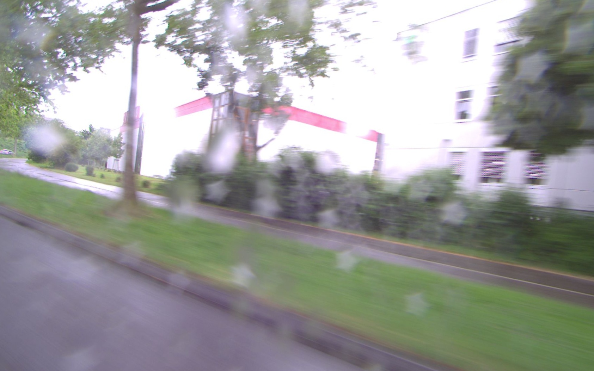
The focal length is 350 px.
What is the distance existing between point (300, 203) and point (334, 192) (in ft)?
5.30

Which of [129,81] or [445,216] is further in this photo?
[445,216]

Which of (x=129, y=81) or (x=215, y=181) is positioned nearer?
(x=129, y=81)

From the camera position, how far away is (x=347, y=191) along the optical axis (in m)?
13.3

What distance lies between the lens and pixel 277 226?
39.9 ft

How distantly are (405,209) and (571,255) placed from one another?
4.85m

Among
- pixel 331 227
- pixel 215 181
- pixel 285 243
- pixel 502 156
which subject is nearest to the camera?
pixel 285 243

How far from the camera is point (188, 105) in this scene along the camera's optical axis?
40061mm

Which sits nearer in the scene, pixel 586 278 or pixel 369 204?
pixel 586 278

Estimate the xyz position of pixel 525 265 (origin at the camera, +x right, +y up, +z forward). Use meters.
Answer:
(6.32, -2.15, 9.43)

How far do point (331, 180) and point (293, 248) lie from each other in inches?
267

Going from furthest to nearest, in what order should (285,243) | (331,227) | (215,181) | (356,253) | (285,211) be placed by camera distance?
(215,181)
(285,211)
(331,227)
(285,243)
(356,253)

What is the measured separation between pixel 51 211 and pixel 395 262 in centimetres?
841

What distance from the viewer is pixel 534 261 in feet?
33.0

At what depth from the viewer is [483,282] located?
23.5 ft

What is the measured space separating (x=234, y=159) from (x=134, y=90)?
848 centimetres

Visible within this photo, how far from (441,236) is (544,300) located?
5.31 meters

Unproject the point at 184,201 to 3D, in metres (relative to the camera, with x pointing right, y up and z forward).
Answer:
(-5.62, -0.76, 17.64)

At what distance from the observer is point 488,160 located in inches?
837

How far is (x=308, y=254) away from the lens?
24.3ft

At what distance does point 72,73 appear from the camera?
18.0 meters

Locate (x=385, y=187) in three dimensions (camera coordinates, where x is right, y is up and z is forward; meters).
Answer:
(3.29, -0.07, 12.82)

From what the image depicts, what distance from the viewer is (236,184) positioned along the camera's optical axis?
16.2 meters
